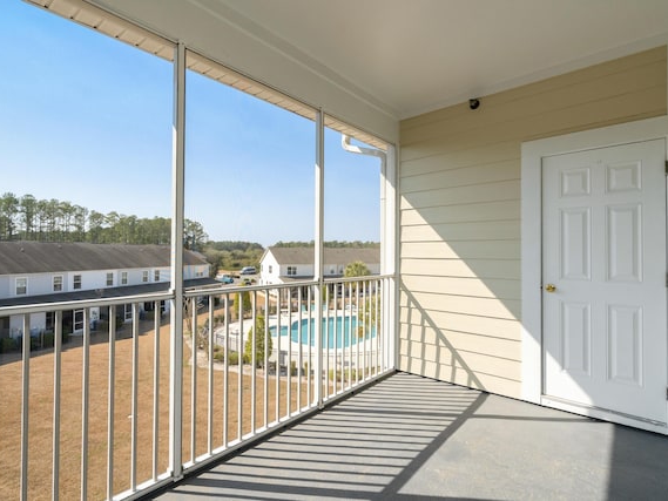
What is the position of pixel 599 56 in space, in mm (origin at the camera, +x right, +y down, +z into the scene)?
(1945, -1420, 2784)

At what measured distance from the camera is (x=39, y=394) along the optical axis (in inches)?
62.7

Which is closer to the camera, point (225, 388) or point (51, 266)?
point (51, 266)

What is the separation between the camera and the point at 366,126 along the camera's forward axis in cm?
350

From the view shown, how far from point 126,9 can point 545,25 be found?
8.15ft

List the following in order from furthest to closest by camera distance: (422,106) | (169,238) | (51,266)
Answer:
(422,106)
(169,238)
(51,266)

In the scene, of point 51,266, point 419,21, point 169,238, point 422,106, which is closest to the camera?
point 51,266

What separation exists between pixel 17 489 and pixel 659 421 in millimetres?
3672

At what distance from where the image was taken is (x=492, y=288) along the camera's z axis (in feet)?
10.9

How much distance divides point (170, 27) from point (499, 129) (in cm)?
265

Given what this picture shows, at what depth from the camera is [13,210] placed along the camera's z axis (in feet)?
4.89

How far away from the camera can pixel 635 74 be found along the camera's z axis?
2657 millimetres

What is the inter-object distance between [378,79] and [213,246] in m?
2.04

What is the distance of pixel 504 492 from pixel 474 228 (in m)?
2.09

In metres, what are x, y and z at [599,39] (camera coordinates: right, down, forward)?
(1.83, -1.46, 2.62)

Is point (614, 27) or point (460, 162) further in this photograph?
point (460, 162)

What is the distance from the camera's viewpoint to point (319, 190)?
300cm

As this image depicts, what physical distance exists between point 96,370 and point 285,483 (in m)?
1.14

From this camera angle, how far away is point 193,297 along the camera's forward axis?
84.5 inches

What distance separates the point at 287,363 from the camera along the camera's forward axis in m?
2.90

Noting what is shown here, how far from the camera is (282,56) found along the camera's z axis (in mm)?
2642

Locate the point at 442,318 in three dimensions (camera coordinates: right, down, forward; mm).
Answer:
(1037, 657, 3620)
